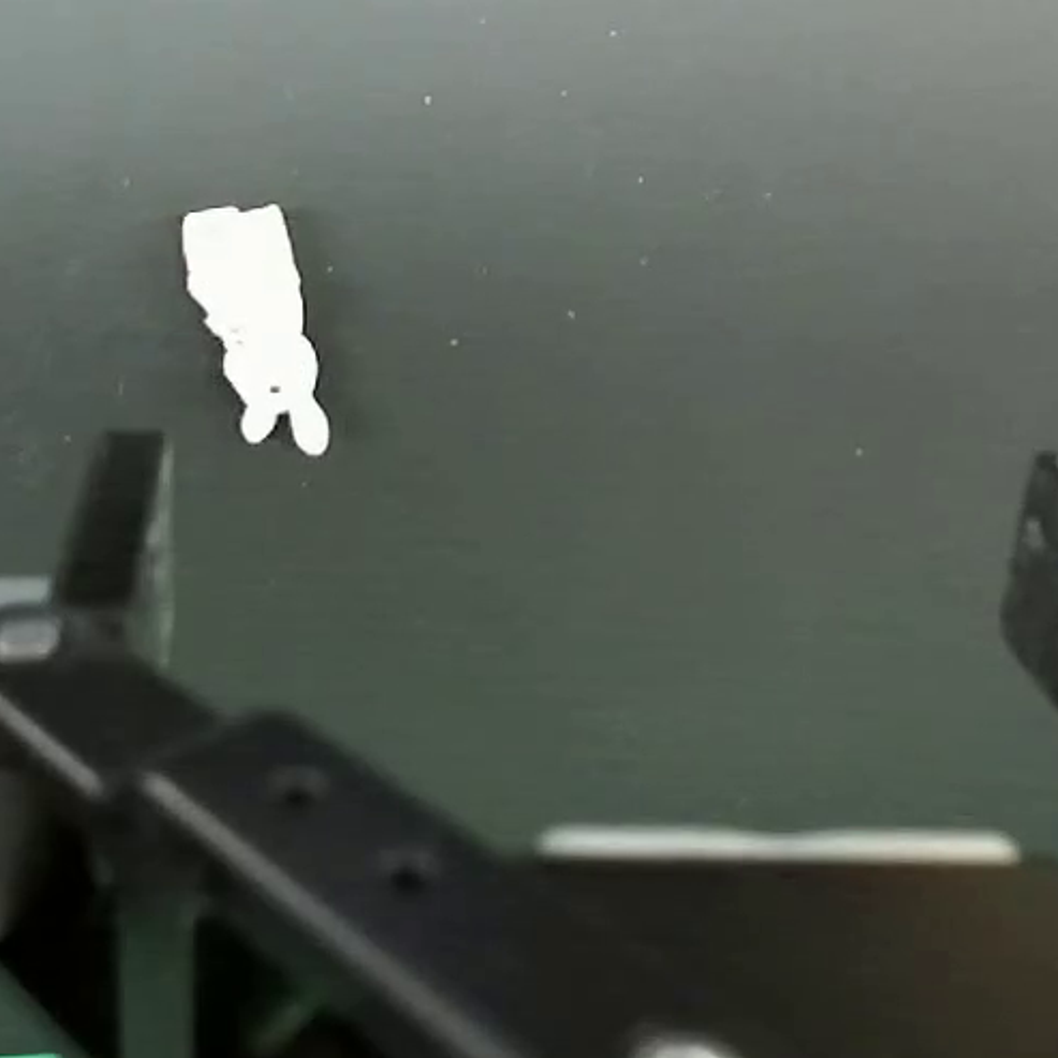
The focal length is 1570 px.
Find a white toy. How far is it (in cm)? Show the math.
Position in the image: (234, 237)
Edge pixels: (228, 206), (274, 427)
Size in the image = √((274 - 228)² + (427 - 206)²) = 226 px
Actual size ≈ 8.4 cm
Distance from the camera = focal length × actual size / size in the image = 1570 × 8.4 / 226 = 58.4 cm
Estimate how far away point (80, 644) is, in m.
0.12
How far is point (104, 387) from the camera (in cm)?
59.7
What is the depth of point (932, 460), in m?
0.64
